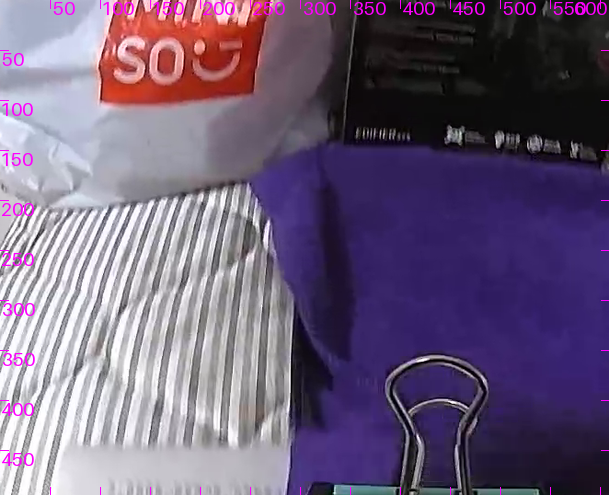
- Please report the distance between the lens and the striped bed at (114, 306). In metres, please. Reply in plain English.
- It's roughly 0.292 metres from the lens.
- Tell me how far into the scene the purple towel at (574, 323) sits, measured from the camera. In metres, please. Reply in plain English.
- 0.268 metres.
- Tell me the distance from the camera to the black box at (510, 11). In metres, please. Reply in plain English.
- It's about 0.336 metres away.
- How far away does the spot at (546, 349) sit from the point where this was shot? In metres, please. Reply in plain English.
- About 0.254 metres.
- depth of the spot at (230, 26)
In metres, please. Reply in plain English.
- Roughly 0.274 metres.
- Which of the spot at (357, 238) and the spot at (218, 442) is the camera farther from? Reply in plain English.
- The spot at (357, 238) sits farther back.
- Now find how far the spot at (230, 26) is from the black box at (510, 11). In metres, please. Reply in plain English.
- I'd say 0.185 metres.
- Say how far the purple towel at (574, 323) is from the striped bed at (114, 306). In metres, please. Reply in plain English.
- Best guess: 0.244 metres.
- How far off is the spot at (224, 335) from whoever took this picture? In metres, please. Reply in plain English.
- Close to 0.275 metres.
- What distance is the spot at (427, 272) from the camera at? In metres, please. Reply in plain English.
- Close to 0.299 metres.
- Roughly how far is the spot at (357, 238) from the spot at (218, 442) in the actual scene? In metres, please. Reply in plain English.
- Estimated: 0.142 metres.
